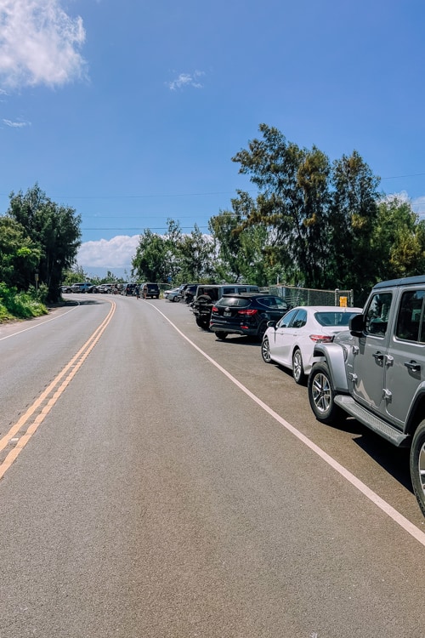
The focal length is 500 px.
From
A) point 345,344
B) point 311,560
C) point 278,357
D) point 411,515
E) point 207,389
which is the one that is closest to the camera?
point 311,560

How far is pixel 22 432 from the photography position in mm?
6426

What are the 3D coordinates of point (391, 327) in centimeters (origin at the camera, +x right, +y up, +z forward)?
(183, -9, 509)

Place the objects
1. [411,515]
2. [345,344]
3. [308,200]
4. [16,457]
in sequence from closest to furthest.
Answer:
1. [411,515]
2. [16,457]
3. [345,344]
4. [308,200]

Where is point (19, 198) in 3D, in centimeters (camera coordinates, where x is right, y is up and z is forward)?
(-2053, 1283, 5319)

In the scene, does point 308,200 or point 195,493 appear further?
point 308,200

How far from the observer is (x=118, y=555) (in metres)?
3.48

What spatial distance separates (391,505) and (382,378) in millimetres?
1311

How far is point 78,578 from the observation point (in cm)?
319

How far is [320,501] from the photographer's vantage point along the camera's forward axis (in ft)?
14.4

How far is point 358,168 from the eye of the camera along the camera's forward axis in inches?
1416

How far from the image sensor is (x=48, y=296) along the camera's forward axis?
53125 mm

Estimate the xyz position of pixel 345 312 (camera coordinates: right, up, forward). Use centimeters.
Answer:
(268, 13, 1003)

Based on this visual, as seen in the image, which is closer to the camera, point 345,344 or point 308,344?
point 345,344

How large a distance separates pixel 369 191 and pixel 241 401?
31.9m

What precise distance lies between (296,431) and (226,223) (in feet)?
177

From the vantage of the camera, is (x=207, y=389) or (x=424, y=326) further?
(x=207, y=389)

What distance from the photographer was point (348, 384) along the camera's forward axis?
247 inches

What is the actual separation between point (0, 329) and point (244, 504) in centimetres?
2384

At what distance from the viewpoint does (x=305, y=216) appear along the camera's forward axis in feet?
120

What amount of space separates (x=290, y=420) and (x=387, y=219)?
43.3 metres

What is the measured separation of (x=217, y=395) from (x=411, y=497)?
15.3 ft

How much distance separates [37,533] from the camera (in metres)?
3.79
